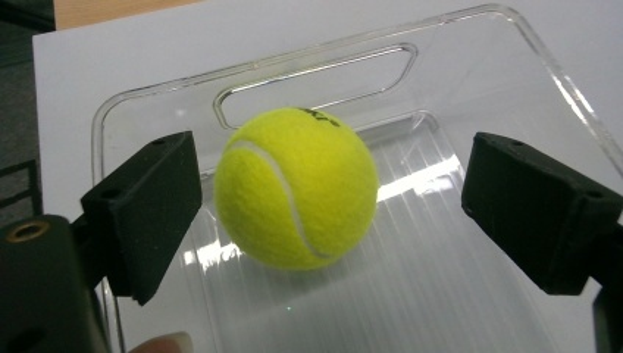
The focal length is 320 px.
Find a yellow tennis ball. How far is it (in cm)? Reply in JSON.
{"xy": [294, 188], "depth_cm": 10.9}
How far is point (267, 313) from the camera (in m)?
0.14
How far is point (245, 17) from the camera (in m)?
0.22
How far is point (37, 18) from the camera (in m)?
0.96
